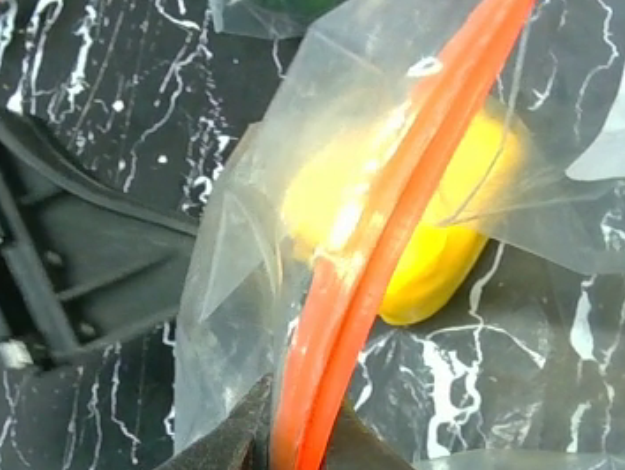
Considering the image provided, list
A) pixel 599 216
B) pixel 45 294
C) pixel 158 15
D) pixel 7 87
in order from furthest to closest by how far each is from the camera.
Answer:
pixel 7 87 → pixel 158 15 → pixel 599 216 → pixel 45 294

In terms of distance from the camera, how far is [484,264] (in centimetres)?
28.8

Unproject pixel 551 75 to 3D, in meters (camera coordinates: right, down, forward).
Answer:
(0.101, -0.067, 0.299)

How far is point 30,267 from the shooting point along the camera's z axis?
25.3cm

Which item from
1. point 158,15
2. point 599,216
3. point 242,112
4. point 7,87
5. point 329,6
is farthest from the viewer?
point 7,87

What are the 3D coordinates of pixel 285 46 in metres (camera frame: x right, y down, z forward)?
(-0.014, -0.093, 0.359)

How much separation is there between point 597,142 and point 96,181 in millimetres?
204

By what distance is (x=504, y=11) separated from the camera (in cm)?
10.3

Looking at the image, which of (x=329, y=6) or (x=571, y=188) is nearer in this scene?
(x=571, y=188)

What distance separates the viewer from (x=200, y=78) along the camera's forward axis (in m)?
0.376

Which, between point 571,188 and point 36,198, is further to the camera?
point 571,188

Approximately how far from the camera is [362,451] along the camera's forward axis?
9.4cm

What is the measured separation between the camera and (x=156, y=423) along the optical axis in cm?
33.2

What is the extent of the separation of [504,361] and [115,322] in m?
0.153

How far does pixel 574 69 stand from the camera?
296mm

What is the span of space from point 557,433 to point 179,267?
15.8cm

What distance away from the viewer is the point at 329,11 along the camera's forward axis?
0.316 metres

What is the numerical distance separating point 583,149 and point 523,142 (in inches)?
0.97

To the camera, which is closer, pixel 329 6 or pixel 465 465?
pixel 465 465

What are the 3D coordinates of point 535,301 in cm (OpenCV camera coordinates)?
(9.0, 2.7, 27.6)

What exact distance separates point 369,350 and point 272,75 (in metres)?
0.149

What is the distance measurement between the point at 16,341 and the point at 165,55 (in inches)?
7.91

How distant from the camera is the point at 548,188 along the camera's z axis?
0.950 ft
